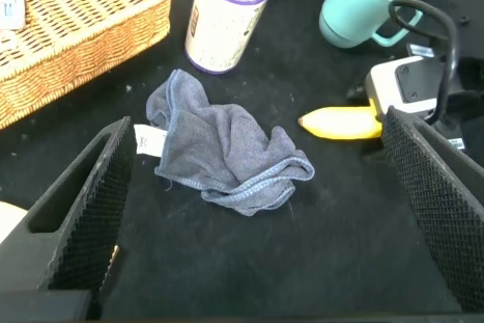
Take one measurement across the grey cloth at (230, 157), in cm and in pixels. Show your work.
Actual size ≈ 15.6 cm
Edge pixels: (146, 109), (293, 193)
Size in pixels = √((293 − 146)² + (193 − 109)²) = 169 px
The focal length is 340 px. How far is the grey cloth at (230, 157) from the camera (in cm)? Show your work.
Depth = focal length × actual size / size in pixels = 340 × 15.6 / 169 = 31.4 cm
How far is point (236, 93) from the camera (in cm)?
36.4
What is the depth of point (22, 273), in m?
0.066
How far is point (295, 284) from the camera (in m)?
0.294
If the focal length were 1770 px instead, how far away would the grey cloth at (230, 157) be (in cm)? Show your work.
Depth = focal length × actual size / size in pixels = 1770 × 15.6 / 169 = 163.4 cm
